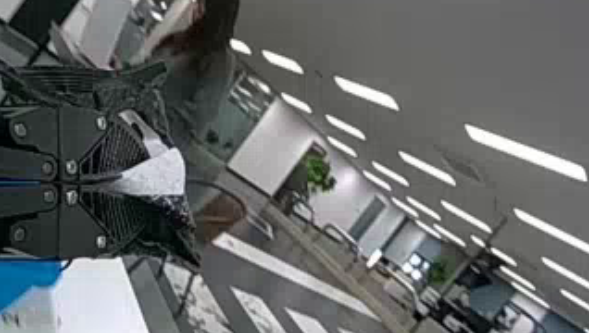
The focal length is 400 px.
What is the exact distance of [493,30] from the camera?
9.664 ft

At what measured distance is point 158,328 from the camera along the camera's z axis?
2.05m

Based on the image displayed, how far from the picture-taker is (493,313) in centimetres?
677.3

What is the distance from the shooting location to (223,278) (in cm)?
339.3

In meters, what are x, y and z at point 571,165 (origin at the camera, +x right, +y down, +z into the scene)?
(2.469, -0.006, 3.686)

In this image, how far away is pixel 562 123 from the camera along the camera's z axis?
10.802 feet

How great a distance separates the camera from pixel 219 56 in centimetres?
142.7

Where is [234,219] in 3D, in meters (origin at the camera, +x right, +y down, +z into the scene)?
(-0.334, 0.292, 2.195)

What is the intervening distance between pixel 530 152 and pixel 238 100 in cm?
458.3

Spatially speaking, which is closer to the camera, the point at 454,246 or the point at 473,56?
the point at 473,56

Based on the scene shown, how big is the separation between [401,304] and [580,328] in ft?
9.44

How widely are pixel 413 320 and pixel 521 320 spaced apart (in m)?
1.85

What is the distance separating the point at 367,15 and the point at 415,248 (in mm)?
4281

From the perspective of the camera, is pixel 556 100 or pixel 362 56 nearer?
pixel 556 100

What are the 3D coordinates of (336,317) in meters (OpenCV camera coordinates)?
(0.496, 1.823, 4.808)

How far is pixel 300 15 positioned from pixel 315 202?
10.328 ft

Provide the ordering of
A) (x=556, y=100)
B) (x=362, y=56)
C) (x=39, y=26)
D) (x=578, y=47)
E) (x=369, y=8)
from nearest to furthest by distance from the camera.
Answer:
(x=578, y=47)
(x=556, y=100)
(x=369, y=8)
(x=362, y=56)
(x=39, y=26)

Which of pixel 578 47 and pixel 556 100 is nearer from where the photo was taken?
pixel 578 47

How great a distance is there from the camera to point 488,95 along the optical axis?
11.995ft

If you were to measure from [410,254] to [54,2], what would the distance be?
22.851 ft

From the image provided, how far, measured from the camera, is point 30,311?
0.45 meters

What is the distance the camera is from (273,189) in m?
6.80

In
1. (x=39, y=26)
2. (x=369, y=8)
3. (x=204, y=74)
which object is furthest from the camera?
(x=39, y=26)
